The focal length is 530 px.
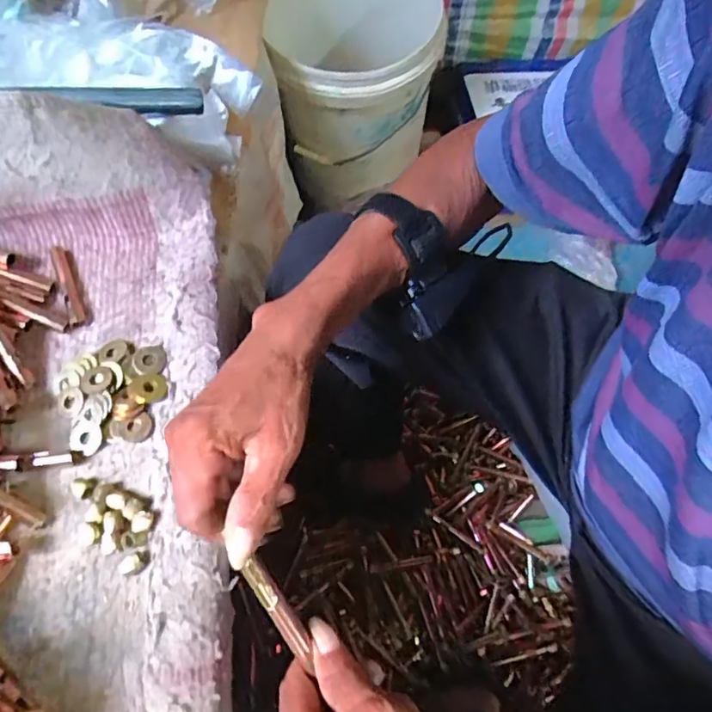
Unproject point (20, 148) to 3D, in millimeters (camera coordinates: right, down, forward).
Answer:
(-261, -162, 416)

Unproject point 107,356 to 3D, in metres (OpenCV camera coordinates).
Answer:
(-0.200, 0.000, 0.428)

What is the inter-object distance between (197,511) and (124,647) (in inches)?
4.76

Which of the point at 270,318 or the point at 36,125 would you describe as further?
the point at 36,125

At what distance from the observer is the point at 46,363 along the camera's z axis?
0.430 meters

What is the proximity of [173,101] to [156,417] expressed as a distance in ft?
1.068

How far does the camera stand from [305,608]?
2.302 feet

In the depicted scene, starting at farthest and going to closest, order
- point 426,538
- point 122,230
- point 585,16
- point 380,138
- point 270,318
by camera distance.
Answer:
1. point 585,16
2. point 380,138
3. point 426,538
4. point 122,230
5. point 270,318

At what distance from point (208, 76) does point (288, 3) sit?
0.425 metres

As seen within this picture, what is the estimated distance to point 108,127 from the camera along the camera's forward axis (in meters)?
0.455

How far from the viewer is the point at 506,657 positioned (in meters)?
0.757

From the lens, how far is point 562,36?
1209mm

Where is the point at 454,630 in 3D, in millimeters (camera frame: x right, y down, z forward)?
(133, 370, 719)

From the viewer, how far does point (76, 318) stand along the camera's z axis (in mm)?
438

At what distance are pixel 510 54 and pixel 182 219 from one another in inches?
41.74

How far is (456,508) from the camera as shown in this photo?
2.829 ft

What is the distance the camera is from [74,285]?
0.456 meters

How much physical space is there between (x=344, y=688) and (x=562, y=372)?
1.121 feet

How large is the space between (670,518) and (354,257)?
0.260 meters

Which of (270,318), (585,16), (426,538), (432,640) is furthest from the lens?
(585,16)

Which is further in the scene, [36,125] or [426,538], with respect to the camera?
[426,538]

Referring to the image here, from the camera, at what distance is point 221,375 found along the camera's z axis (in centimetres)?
31.8

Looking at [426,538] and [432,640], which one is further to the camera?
[426,538]
